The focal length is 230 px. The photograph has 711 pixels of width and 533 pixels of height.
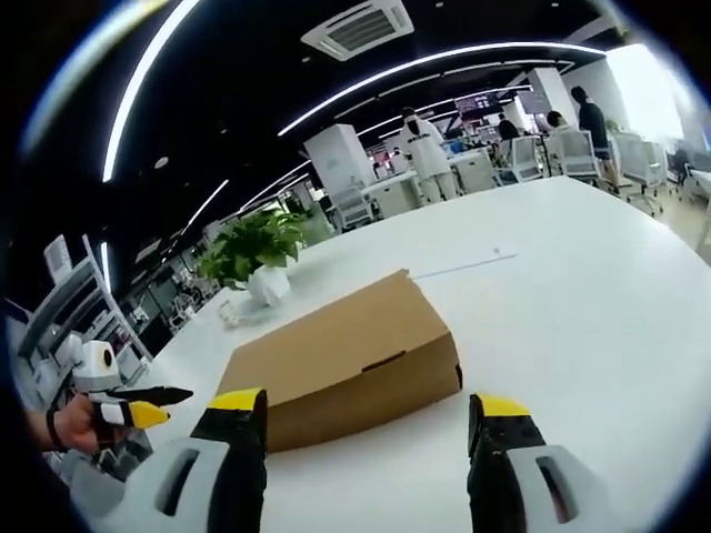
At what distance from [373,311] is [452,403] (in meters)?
0.134

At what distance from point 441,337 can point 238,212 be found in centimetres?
660.7

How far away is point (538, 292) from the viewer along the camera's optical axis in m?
0.278

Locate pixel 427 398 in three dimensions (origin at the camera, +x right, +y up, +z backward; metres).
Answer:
(0.061, -0.114, -0.217)

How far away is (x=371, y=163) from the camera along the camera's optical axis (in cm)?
551.0

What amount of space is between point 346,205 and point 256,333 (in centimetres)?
299.0

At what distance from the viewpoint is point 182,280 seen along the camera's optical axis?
469.8 centimetres

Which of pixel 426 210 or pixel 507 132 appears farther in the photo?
pixel 507 132

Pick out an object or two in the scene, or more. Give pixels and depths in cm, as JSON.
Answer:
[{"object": "box", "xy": [339, 366], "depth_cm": 20.5}]

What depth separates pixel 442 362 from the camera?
0.642ft

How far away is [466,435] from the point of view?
174 mm

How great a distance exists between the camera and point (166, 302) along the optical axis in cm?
422.2

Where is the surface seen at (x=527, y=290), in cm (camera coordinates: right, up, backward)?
(23.8, -0.5, -29.3)

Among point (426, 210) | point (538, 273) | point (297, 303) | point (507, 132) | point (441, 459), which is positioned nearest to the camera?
point (441, 459)

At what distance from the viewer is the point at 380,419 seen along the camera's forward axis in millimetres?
221

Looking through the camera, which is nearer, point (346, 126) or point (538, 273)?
point (538, 273)

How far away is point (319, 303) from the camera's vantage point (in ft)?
1.874

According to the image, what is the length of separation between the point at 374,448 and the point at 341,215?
3393 mm
